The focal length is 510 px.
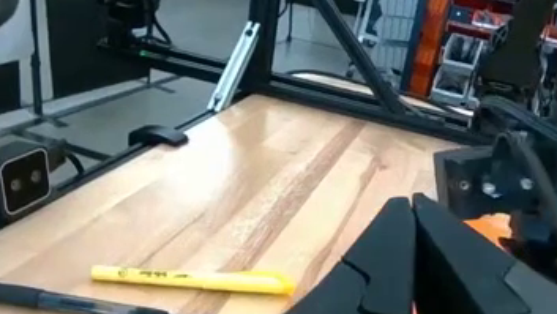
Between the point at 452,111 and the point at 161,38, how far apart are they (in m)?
0.500

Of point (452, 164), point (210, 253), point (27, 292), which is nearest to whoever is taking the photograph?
point (452, 164)

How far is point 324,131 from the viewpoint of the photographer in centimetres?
67.3

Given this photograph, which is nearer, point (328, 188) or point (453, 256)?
point (453, 256)

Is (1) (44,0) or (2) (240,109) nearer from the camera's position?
(2) (240,109)

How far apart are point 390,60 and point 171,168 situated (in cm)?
240.0

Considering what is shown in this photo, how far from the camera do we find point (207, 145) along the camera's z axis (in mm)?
593

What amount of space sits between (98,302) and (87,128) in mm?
2427

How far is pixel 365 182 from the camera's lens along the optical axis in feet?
1.809

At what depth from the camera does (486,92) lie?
676 mm

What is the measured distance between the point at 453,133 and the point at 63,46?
2.454 metres

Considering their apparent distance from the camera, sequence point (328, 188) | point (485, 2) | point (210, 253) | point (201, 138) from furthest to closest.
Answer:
point (485, 2) → point (201, 138) → point (328, 188) → point (210, 253)

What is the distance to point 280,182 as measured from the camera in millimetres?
531

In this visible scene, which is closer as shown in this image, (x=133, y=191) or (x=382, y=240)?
(x=382, y=240)

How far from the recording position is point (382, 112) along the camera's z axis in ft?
2.383

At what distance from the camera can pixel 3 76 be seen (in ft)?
8.218

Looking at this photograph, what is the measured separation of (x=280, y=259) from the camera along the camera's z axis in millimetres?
410

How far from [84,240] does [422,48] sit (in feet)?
7.775

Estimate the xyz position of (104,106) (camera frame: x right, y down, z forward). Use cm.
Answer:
(-91.8, -27.8, 291.5)

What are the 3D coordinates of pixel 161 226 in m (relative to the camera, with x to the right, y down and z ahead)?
(-0.093, 0.056, 0.440)

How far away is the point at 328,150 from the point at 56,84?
244.8 cm

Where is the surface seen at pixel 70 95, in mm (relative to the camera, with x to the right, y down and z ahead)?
(-1068, -327, 2840)

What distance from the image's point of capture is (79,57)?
281.5 centimetres
